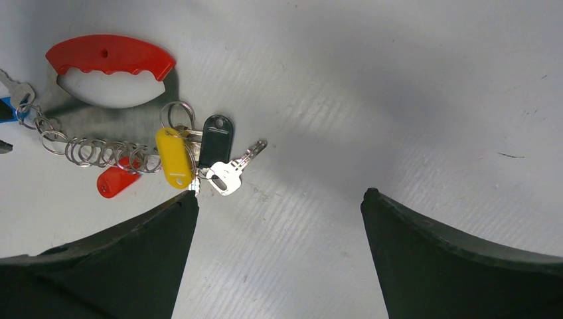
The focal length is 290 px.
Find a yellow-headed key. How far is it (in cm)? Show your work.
Location: (176, 163)
Endpoints: (161, 161), (187, 154)
Size in pixels = sqrt((187 - 161)**2 + (161 - 154)**2) = 27 px
Real size ~ 2.1 cm
Depth = focal length * real size / size in pixels = 290 * 2.1 / 27 = 22.6 cm
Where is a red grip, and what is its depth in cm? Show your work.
Location: (108, 53)
Endpoints: (109, 73), (112, 35)
Size in pixels = sqrt((112 - 109)**2 + (73 - 35)**2) = 38 px
Real size ~ 2.9 cm
Depth = focal length * real size / size in pixels = 290 * 2.9 / 38 = 22.1 cm
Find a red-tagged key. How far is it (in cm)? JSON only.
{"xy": [116, 179], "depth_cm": 23.7}
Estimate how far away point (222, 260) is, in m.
0.234
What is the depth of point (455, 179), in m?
0.181
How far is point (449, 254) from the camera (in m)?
0.073
